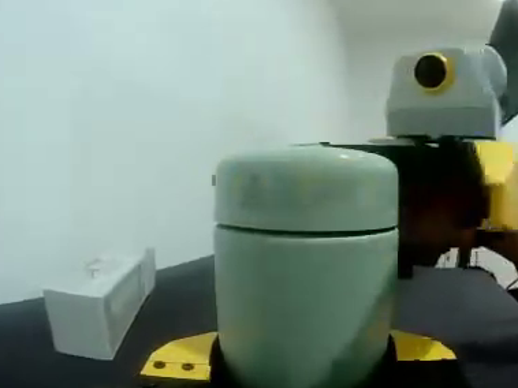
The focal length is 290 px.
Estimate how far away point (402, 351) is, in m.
0.086
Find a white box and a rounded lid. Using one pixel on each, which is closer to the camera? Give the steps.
White box: at (92, 309), depth ≈ 19.4 cm
Rounded lid: at (298, 187), depth ≈ 6.8 cm
Depths: 6.8 < 19.4
Answer: rounded lid
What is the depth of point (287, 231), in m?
0.070
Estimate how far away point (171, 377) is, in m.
0.071
